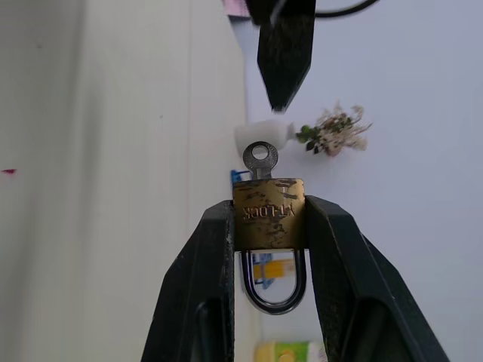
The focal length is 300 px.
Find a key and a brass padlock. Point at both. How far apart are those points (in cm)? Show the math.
Key: at (260, 160), depth ~ 10.8 cm
Brass padlock: at (268, 215), depth ~ 9.4 cm
Difference across the image ~ 1.8 cm
Depth difference = 10.8 - 9.4 = 1.4 cm
Total distance = sqrt(difference across the image**2 + depth difference**2) = sqrt(1.8**2 + 1.4**2) = 2.3 cm
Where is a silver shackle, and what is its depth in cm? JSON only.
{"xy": [276, 308], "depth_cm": 10.0}
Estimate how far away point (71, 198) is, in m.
0.191
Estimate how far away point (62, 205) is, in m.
0.184
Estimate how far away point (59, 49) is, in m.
0.199
